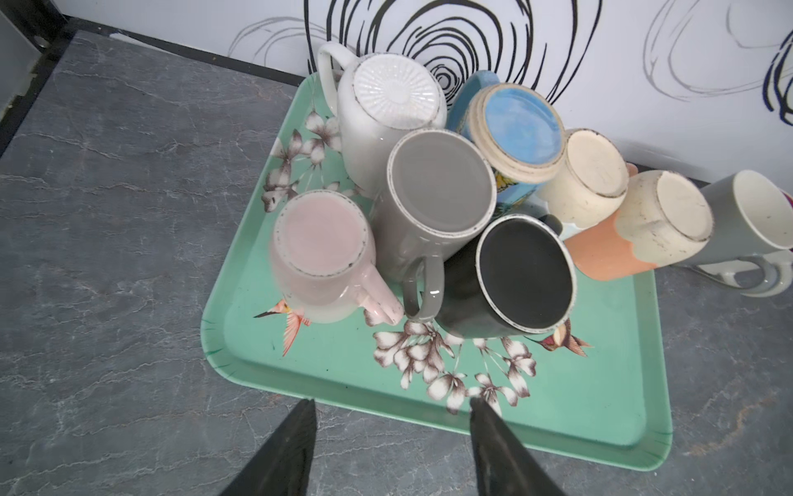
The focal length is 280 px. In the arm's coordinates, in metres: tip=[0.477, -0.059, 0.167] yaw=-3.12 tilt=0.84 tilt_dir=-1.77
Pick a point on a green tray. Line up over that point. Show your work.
Green tray: at (596, 414)
Going straight down, the gripper lands at: (351, 377)
Gap right in the image ≈ 0.246 m
Gap up in the image ≈ -0.038 m
Image right, in the arm's axes = (cos(yaw), sin(yaw)) = (cos(-3.12), sin(-3.12)) = (-1.000, -0.022)
Image up, in the arm's axes = (-sin(yaw), cos(yaw)) = (0.022, -1.000)
Move = gap right * image right + gap up * image up = 0.246 * (-1.000, -0.022) + (-0.038) * (0.022, -1.000) = (-0.247, 0.033) m
New position = tip + move = (0.477, -0.059) + (-0.247, 0.033) = (0.230, -0.026) m
Distance to move = sqrt((-0.247)^2 + 0.033^2) = 0.249 m
Lined up before moving (within 0.02 m)? 0.249 >= 0.02, so no
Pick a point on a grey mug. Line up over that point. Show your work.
Grey mug: at (433, 205)
Going straight down, the gripper lands at: (351, 377)
Gap right in the image ≈ 0.035 m
Gap up in the image ≈ 0.096 m
Image right, in the arm's axes = (cos(yaw), sin(yaw)) = (cos(-3.12), sin(-3.12)) = (-1.000, -0.022)
Image up, in the arm's axes = (-sin(yaw), cos(yaw)) = (0.022, -1.000)
Move = gap right * image right + gap up * image up = 0.035 * (-1.000, -0.022) + 0.096 * (0.022, -1.000) = (-0.033, -0.097) m
New position = tip + move = (0.477, -0.059) + (-0.033, -0.097) = (0.444, -0.156) m
Distance to move = sqrt((-0.033)^2 + (-0.097)^2) = 0.102 m
Lined up before moving (within 0.02 m)? 0.102 >= 0.02, so no
